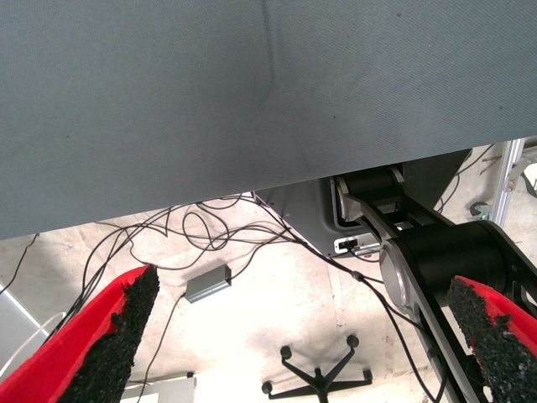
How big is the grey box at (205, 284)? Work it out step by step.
Physical size ≈ 22.4 cm
Endpoints: (185, 293), (230, 274)
Size in pixels = sqrt((230 - 185)^2 + (293 - 274)^2) = 49 px
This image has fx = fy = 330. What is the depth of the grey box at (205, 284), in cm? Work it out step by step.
Depth = focal length * physical size / size in pixels = 330 * 22.4 / 49 = 150.9 cm
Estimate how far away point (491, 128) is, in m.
0.216
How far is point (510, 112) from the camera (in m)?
0.211
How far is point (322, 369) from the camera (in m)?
1.968
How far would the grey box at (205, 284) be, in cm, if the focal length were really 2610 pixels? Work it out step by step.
Depth = focal length * physical size / size in pixels = 2610 * 22.4 / 49 = 1193.1 cm
